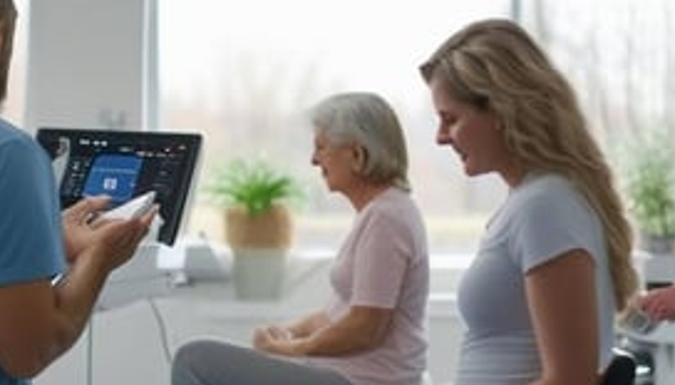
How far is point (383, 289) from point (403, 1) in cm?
314

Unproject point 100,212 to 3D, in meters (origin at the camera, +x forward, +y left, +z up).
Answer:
(2.61, 0.39, -0.03)

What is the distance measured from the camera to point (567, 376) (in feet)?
7.87

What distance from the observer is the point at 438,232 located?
676cm

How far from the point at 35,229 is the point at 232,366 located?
212cm

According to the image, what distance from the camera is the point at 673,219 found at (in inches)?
250

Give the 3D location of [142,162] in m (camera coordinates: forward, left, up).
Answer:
(3.16, 0.39, 0.06)

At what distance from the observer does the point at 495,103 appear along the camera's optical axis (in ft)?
8.39

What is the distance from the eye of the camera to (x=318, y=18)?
6.74 metres

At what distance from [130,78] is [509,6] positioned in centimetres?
161

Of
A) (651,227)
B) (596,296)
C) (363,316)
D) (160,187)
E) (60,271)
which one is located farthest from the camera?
(651,227)

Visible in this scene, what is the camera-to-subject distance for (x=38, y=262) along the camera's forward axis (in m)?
1.88

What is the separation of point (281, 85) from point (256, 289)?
0.99 metres

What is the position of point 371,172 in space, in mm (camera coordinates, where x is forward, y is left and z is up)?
(3896, -80, 48)

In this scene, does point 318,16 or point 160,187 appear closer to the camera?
point 160,187

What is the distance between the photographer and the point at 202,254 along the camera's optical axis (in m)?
6.26

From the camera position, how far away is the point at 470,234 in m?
6.77

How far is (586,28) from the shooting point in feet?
21.9

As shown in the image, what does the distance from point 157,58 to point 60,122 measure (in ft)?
1.78

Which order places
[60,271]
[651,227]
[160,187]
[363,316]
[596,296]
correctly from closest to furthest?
1. [60,271]
2. [596,296]
3. [160,187]
4. [363,316]
5. [651,227]

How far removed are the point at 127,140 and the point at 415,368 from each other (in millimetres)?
1059

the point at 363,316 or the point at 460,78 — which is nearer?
the point at 460,78

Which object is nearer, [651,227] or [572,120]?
[572,120]
